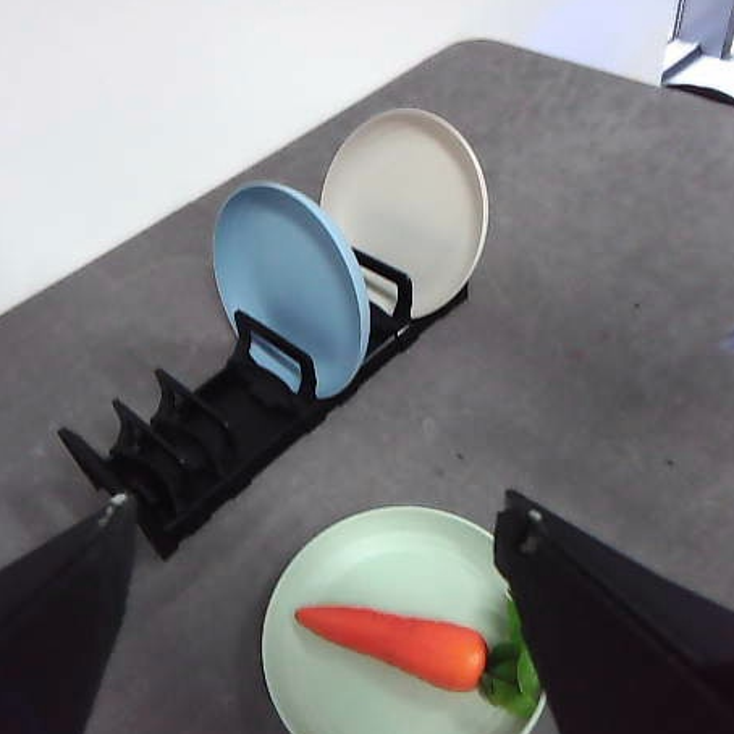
Operator: What forward advance puts the fingertips level with the carrot near <395, 644> in cm? Number only.
Robot: 29.0
Operator: Q: in the gripper's own frame, how should the end effector translate to align with the carrot near <395, 644> in cm? Number only. Positive means right and up.
Robot: [5.3, -27.9]
